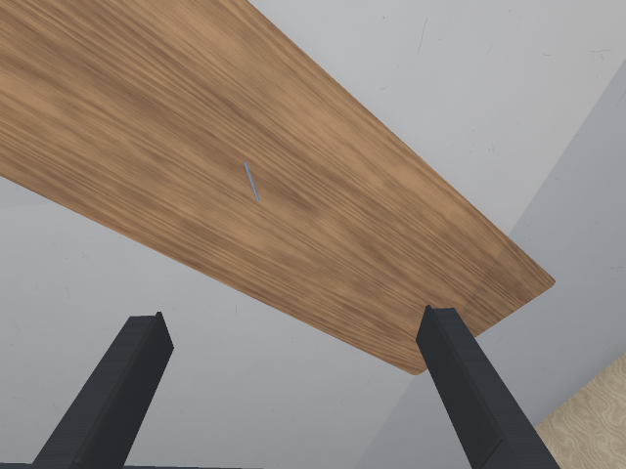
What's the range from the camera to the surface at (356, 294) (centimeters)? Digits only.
33.8
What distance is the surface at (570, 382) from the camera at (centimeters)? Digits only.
47.3
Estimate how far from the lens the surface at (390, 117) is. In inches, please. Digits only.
9.3
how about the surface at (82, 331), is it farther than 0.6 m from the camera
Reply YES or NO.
NO.
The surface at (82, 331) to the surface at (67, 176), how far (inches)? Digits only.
8.4
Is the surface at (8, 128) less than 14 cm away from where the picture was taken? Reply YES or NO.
NO.
